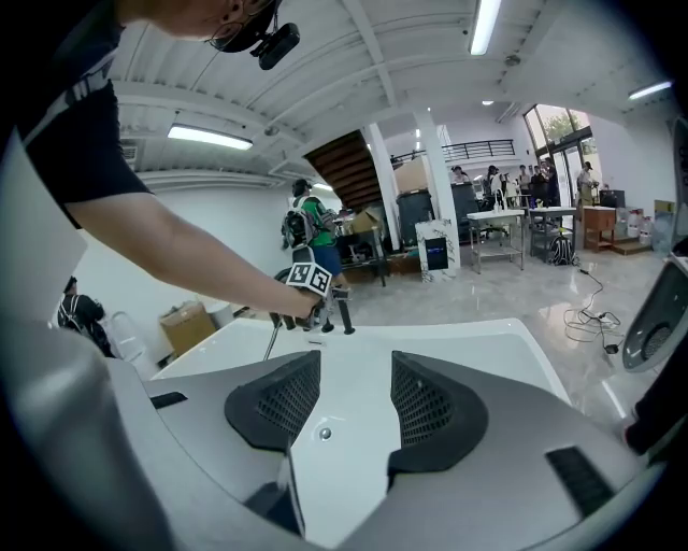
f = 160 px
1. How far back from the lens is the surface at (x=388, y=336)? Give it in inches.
21.0
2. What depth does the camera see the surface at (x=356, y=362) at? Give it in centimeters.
45.8
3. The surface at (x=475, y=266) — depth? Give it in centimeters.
217.7
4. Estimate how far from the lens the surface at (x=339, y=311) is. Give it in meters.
2.028
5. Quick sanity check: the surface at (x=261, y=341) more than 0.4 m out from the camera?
Yep.
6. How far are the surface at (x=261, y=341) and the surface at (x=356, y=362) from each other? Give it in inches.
21.1
